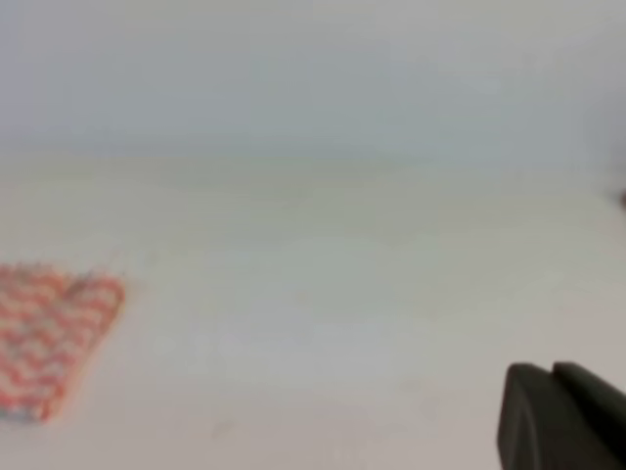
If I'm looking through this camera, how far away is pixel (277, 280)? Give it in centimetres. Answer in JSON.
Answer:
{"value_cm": 41.1}
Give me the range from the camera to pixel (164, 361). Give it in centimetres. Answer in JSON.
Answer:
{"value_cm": 34.0}
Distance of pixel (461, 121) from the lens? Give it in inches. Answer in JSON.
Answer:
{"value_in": 22.6}
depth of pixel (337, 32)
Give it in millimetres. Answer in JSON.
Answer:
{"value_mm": 529}
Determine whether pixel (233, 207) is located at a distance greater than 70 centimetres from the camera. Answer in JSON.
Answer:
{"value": false}
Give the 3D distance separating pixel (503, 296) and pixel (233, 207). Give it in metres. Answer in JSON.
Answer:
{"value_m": 0.218}
